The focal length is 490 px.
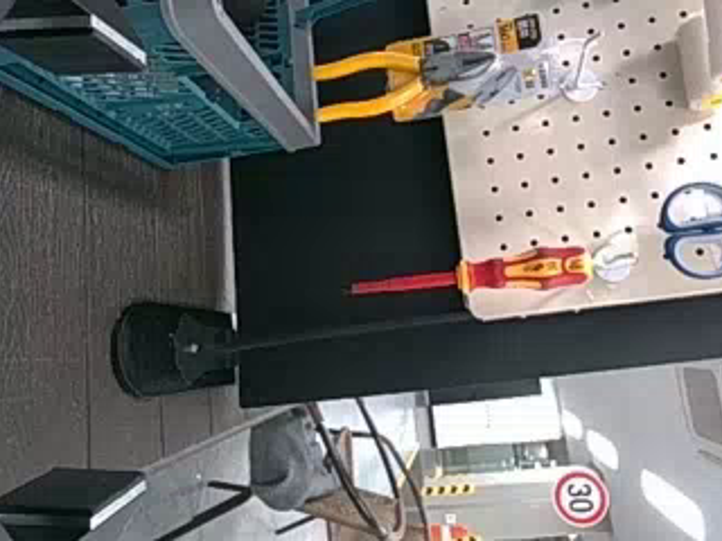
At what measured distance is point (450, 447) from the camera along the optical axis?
4528 millimetres

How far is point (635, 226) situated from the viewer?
1.443ft

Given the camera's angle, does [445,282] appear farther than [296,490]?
No

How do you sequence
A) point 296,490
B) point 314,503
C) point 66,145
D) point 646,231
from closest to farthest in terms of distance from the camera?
point 66,145, point 646,231, point 296,490, point 314,503

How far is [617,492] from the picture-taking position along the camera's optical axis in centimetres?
386.1

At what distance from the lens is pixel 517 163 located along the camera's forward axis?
0.469m

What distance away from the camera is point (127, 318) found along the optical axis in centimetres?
39.4

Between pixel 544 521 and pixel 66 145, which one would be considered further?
pixel 544 521

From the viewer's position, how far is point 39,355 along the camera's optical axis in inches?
12.63

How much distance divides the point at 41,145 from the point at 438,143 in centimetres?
35.9

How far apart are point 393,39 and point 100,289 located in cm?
42.0

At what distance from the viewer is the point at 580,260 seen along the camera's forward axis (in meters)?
0.351

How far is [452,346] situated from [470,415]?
4337 millimetres

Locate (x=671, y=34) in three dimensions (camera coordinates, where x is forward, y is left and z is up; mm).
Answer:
(452, -302, 230)

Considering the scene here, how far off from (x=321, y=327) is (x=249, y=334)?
11.4cm

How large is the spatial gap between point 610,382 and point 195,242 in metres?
4.360

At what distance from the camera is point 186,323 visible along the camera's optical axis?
0.463m

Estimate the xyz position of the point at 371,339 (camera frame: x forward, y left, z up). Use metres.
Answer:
(0.519, -0.012, -0.073)

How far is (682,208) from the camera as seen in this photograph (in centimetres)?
36.9

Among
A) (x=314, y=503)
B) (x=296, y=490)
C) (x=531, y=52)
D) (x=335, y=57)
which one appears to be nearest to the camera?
(x=531, y=52)

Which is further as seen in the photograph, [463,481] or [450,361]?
[463,481]

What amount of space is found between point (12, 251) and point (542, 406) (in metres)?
4.622

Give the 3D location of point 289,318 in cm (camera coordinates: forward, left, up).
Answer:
(55.3, 7.8, -5.4)
